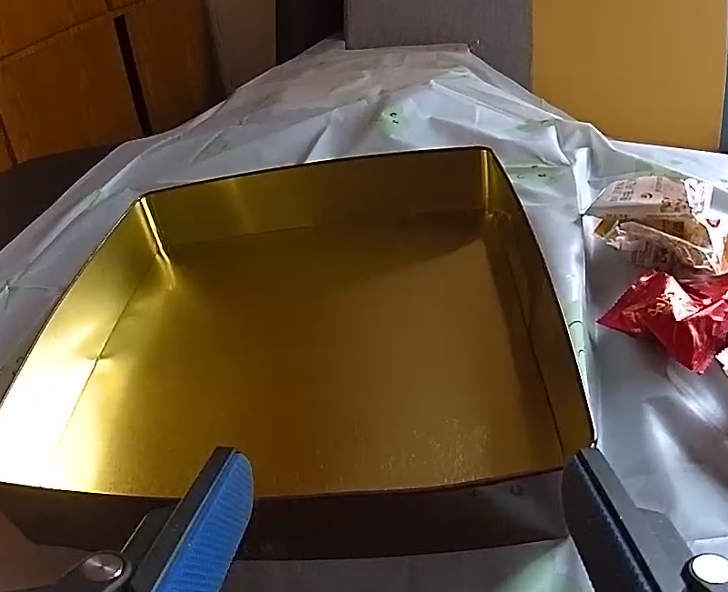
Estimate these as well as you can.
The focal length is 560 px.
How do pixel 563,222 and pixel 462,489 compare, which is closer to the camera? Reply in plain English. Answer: Of pixel 563,222 and pixel 462,489, the lower depth value goes to pixel 462,489.
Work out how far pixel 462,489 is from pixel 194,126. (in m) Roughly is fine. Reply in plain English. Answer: In the real scene, pixel 462,489 and pixel 194,126 are separated by 0.68 meters, point to point.
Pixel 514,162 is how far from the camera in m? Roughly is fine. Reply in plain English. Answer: The distance between the lens and pixel 514,162 is 0.47 meters.
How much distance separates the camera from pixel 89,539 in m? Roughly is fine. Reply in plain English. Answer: Measured from the camera, pixel 89,539 is 0.22 meters away.
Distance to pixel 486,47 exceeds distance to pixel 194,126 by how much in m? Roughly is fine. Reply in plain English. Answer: With pixel 194,126 set to zero depth, pixel 486,47 sits at 0.24 meters.
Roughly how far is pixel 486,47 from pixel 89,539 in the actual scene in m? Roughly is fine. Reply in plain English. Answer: The segment joining pixel 486,47 and pixel 89,539 has a length of 1.01 meters.
